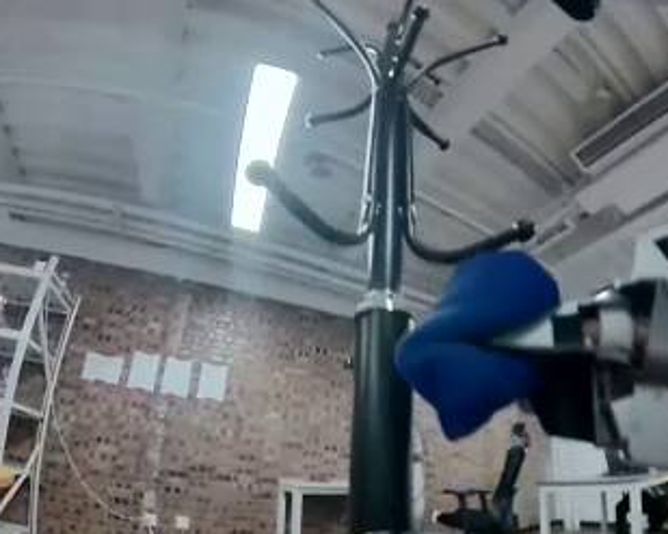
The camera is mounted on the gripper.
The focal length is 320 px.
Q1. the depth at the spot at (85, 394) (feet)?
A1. ~6.3 feet

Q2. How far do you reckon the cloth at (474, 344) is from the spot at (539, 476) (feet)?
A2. ~14.0 feet

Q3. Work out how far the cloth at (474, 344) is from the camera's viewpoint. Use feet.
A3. ~0.6 feet

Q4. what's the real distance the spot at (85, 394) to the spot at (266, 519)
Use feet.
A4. ~5.1 feet

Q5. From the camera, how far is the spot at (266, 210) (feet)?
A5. ~9.1 feet

